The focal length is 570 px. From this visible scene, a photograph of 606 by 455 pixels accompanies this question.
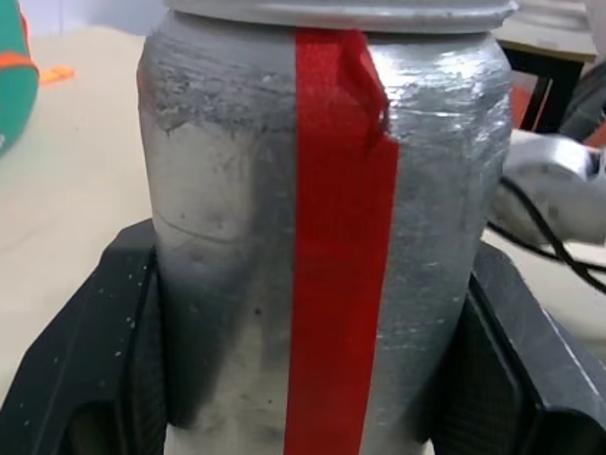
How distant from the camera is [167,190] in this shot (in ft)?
0.212

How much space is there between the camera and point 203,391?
0.073 m

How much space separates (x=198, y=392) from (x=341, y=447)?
1.9cm

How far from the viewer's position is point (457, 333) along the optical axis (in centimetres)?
7.4

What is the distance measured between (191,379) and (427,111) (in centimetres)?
4.4

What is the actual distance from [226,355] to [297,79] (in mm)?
34

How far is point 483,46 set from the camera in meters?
0.064

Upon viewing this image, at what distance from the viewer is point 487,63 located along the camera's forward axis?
0.208 feet

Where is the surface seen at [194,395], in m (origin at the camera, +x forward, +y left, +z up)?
(0.074, 0.014, -0.022)

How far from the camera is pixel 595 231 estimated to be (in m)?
0.338

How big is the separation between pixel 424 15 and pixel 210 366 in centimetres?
4.7

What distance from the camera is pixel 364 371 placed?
0.067m

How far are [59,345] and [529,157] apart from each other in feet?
1.079

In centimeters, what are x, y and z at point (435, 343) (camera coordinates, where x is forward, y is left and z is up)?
(7.0, -1.6, -1.4)

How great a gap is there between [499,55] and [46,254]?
349 millimetres

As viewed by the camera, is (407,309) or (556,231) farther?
(556,231)

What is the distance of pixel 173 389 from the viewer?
0.254 feet

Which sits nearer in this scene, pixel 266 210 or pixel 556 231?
pixel 266 210

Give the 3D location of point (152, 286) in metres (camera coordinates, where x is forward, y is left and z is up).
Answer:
(0.073, 0.020, -0.008)

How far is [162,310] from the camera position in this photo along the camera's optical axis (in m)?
0.075
